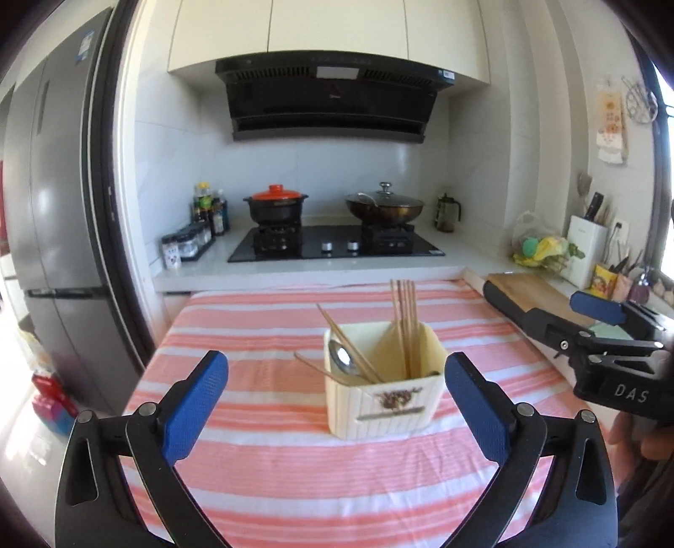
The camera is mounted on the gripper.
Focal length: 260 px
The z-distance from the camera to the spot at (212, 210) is one thousand forty-two millimetres.
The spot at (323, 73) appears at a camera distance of seven hundred fifty-seven millimetres.
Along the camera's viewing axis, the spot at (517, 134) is six hundred ninety-six millimetres out.
